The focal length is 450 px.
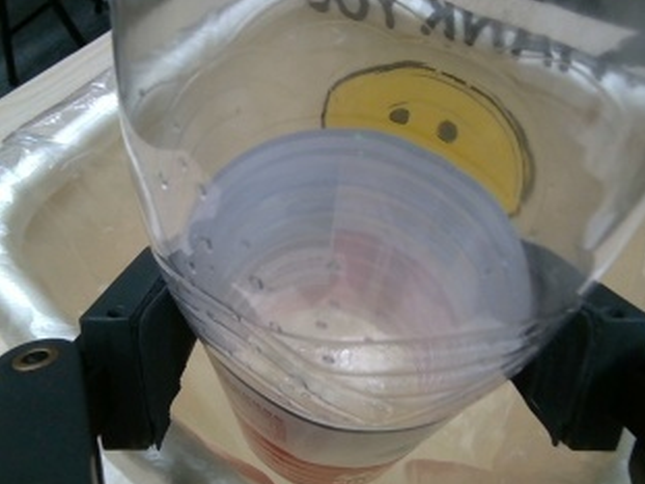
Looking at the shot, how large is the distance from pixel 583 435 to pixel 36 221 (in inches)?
5.27

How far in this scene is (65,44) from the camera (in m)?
1.436

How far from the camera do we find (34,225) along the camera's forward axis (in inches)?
4.66

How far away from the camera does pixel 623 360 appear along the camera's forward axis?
7.1 centimetres

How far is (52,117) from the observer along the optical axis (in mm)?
122

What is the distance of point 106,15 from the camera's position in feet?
5.019

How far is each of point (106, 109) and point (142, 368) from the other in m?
0.093

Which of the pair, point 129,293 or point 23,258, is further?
point 23,258

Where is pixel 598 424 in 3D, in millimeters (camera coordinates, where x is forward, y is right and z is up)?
(74, 44, -29)

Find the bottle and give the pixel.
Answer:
(353, 252)

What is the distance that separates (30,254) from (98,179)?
1.29 inches

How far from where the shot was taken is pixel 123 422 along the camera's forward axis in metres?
0.071

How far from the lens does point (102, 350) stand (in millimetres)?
68

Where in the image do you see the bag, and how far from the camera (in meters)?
(11, 192), 0.113 meters

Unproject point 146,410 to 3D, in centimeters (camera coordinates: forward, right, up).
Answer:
(7.1, -2.8, -2.7)

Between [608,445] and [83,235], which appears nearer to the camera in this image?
[608,445]

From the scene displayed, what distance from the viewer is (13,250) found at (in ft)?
0.346

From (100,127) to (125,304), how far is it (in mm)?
81

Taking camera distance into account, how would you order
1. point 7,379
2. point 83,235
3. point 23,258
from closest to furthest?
point 7,379
point 23,258
point 83,235
